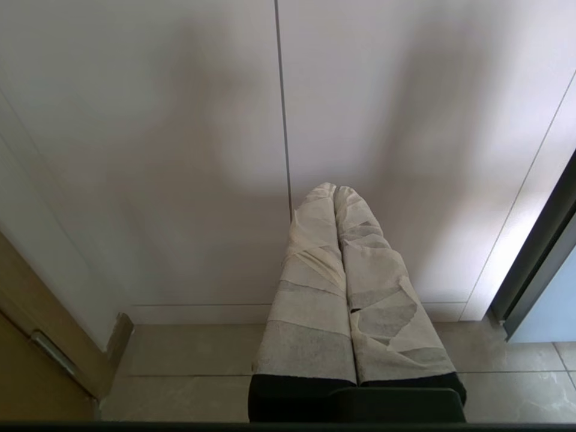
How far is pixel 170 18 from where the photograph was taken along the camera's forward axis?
0.55 meters

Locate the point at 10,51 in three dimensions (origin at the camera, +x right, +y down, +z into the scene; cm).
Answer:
(-39.9, -23.7, 57.7)

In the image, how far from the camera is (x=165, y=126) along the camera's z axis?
0.67 metres

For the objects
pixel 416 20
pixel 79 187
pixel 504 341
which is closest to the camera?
pixel 416 20

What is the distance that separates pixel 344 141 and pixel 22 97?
520 mm

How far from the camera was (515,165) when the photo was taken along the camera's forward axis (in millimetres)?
724

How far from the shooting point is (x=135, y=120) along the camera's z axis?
25.98 inches

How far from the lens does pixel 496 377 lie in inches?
39.07

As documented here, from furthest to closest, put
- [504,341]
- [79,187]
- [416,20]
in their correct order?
[504,341] → [79,187] → [416,20]

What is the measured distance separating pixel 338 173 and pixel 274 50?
0.831ft

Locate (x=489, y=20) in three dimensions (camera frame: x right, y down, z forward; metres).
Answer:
(0.280, -0.274, 0.544)

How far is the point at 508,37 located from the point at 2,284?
0.87 meters

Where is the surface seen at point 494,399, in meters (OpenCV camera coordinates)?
(0.513, 0.458, 0.959)

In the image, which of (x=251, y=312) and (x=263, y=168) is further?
(x=251, y=312)

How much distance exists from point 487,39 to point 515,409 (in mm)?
863

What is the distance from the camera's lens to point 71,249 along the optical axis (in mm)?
865

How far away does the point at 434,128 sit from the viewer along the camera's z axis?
66.8 centimetres

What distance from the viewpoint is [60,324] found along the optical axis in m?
0.81

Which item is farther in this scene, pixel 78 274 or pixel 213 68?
pixel 78 274

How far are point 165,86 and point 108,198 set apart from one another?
0.940 ft

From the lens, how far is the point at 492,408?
94.7 centimetres

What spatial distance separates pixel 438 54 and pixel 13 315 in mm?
814

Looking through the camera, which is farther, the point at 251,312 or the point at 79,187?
the point at 251,312
